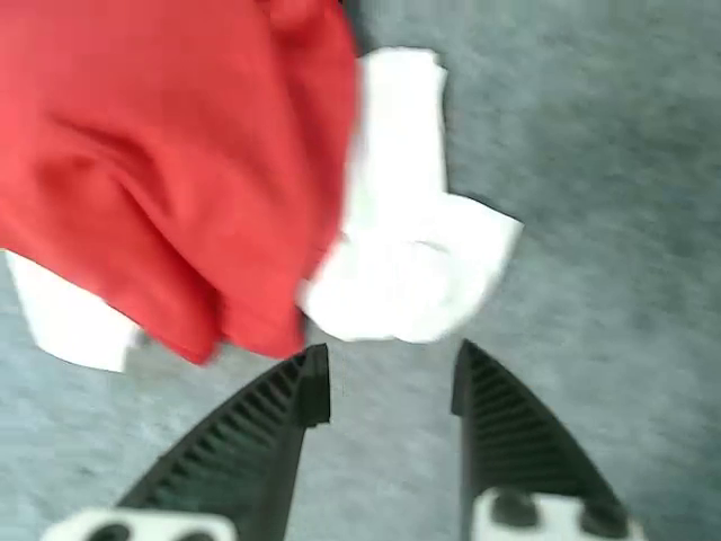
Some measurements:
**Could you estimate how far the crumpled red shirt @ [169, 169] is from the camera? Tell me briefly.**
Around 17.8cm.

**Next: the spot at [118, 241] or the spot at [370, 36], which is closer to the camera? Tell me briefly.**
Should be the spot at [118, 241].

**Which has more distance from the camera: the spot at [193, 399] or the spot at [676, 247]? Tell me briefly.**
The spot at [193, 399] is further away.

